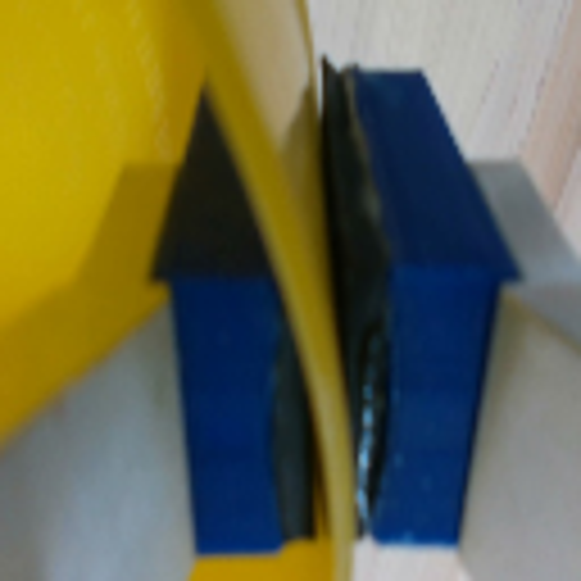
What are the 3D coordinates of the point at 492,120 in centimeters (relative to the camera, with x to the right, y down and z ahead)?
(11.1, -7.0, 31.2)

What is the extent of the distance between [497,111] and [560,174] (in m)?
0.053

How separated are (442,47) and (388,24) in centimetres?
3.1

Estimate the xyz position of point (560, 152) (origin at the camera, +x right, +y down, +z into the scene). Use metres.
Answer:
(0.153, -0.058, 0.322)

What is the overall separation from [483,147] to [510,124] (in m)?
0.016

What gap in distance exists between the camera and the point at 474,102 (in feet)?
1.007

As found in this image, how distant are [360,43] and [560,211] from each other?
0.147m

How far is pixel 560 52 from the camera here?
297 millimetres

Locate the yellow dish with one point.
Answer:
(93,206)

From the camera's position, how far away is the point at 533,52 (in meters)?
0.297

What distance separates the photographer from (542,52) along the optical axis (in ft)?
0.975

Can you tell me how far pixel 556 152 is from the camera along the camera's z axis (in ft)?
1.055

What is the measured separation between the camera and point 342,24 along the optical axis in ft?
0.936

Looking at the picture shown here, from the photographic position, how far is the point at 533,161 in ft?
1.062

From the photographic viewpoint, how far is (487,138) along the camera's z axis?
1.039ft
